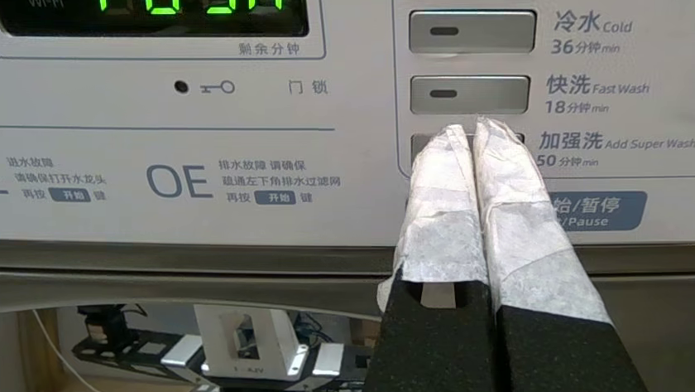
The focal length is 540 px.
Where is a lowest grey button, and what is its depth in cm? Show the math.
Location: (444, 95)
Endpoints: (410, 94), (528, 94)
Span in the image = 528 - 410 = 118 px
Actual span: about 3.0 cm
Depth = focal length * actual span / span in the image = 540 * 3.0 / 118 = 13.7 cm
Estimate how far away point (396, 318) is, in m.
0.078
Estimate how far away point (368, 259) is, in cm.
16.5
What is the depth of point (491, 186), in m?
0.106
